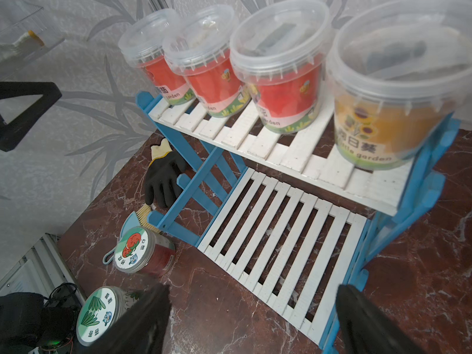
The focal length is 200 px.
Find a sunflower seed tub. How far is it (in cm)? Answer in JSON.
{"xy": [405, 91], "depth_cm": 8.1}
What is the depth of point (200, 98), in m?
0.191
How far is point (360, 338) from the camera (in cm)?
7.9
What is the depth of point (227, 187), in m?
0.506
